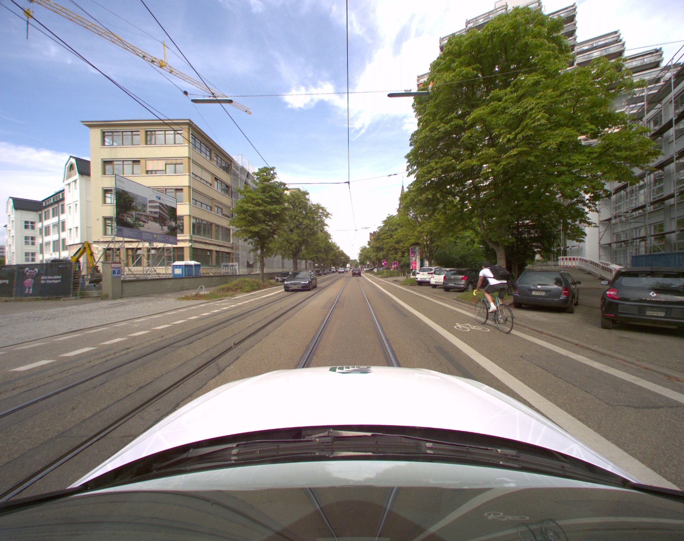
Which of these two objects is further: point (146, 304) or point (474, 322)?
point (146, 304)

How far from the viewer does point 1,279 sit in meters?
14.0

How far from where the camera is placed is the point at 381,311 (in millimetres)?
8960

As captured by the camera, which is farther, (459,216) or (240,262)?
(240,262)

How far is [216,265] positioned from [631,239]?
51.6m

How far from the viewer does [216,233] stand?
42.9 m

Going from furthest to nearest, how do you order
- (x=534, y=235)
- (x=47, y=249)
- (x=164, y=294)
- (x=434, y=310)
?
1. (x=47, y=249)
2. (x=534, y=235)
3. (x=164, y=294)
4. (x=434, y=310)

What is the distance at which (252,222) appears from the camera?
2289 cm

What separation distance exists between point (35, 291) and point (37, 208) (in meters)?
84.9

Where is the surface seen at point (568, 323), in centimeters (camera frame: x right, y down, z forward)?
(600, 146, 693)

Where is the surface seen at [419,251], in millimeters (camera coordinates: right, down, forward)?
(8302, -2006, 29175)

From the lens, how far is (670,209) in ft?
50.3

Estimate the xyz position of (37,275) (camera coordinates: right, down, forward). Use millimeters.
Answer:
(-16848, 339, 13928)

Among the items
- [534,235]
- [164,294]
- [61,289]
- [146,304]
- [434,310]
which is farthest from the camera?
[534,235]

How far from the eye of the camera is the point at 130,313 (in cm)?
1008

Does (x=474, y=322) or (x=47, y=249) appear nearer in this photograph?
(x=474, y=322)

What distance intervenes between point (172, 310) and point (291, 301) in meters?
5.02

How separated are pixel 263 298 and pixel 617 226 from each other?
93.9 ft

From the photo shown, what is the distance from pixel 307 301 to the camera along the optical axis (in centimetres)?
1231

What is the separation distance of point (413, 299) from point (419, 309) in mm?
3216

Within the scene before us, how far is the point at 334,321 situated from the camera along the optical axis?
7.40 m

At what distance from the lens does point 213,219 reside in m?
40.1

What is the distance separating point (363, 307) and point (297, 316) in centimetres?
287
